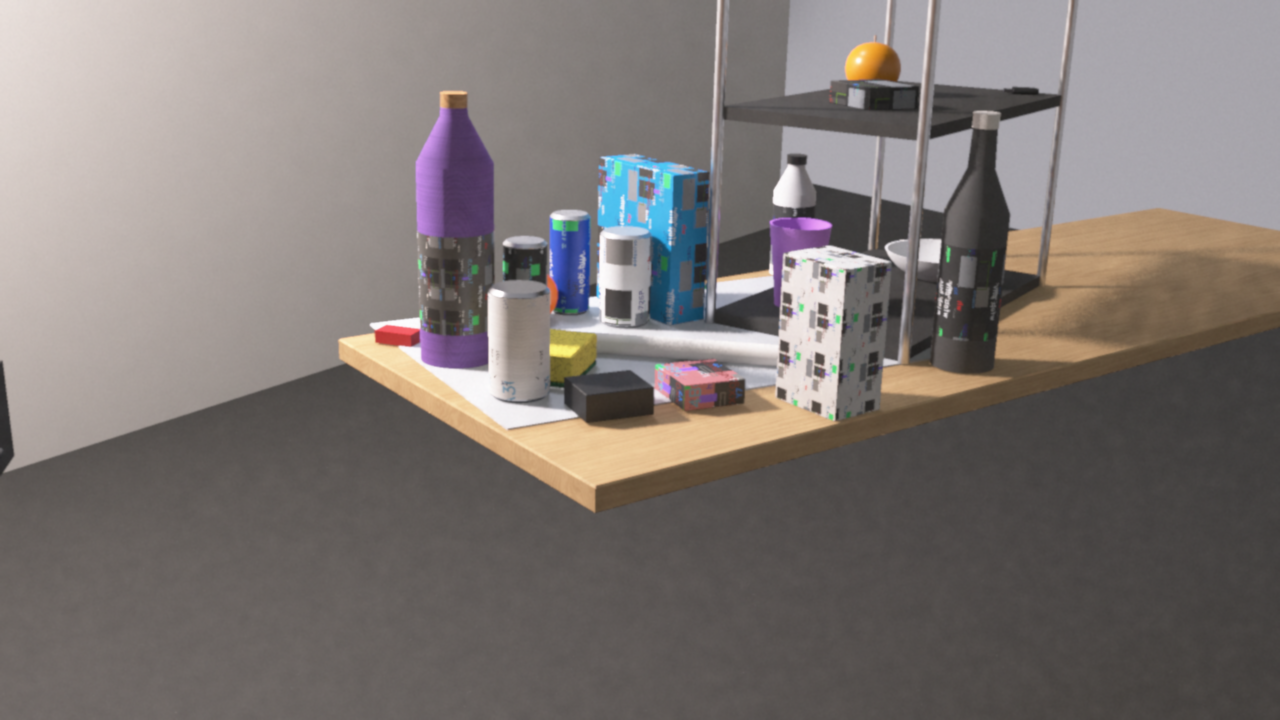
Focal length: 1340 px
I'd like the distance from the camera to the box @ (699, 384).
About 1.43 metres
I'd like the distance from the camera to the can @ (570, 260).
About 1.76 metres
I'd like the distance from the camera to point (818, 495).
About 3.47 metres
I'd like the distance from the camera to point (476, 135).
About 1.51 metres
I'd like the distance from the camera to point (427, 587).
About 2.93 metres
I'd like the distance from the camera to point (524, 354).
About 1.42 metres
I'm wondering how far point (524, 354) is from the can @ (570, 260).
About 0.36 metres
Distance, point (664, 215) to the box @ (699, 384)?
About 0.36 metres
